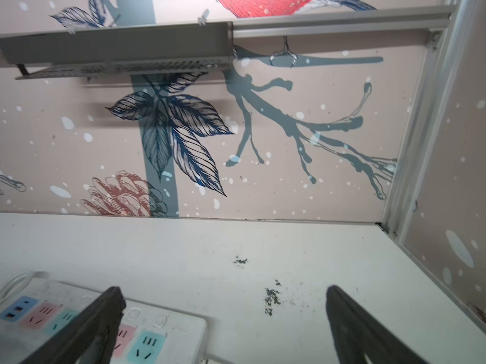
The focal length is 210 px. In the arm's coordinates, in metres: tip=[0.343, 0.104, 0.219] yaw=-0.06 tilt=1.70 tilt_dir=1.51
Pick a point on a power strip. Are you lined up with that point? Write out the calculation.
Power strip: at (162, 336)
Going straight down, the gripper lands: below the picture
Offset right in the picture ≈ -0.078 m
Offset up in the picture ≈ 0.108 m
Picture right, in the arm's axes = (cos(yaw), sin(yaw)) = (cos(-0.06), sin(-0.06)) = (0.998, -0.060)
Picture up, in the arm's axes = (-sin(yaw), cos(yaw)) = (0.060, 0.998)
Move = offset right * picture right + offset up * picture up = -0.078 * (0.998, -0.060) + 0.108 * (0.060, 0.998) = (-0.071, 0.112) m
Target = tip + move = (0.343, 0.104) + (-0.071, 0.112) = (0.272, 0.216) m
Length of the move = sqrt((-0.071)^2 + 0.112^2) = 0.133 m
Lined up (within 0.02 m)? 0.133 >= 0.02, so no
